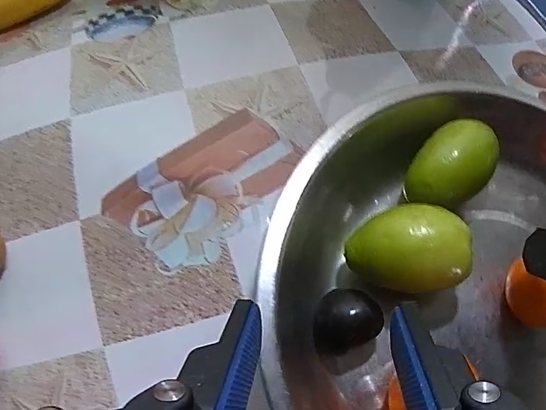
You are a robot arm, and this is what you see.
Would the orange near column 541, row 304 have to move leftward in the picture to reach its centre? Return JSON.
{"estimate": "yes"}
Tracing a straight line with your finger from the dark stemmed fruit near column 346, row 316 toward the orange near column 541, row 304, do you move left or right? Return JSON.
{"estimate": "right"}
